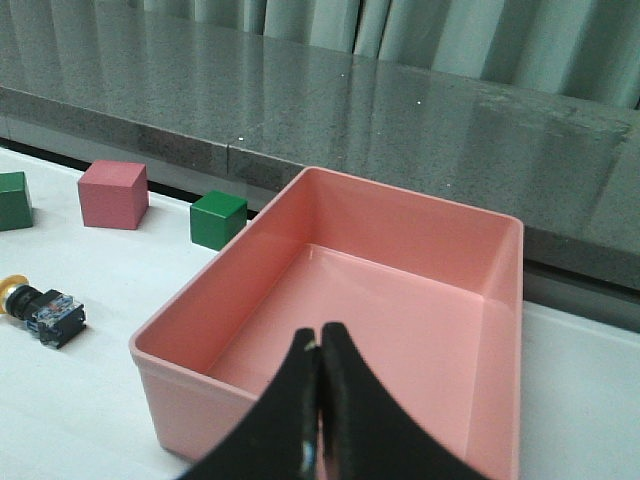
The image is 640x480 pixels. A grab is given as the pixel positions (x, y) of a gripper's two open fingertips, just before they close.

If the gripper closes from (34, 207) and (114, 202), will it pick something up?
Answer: No

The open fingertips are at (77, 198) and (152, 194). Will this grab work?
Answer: Yes

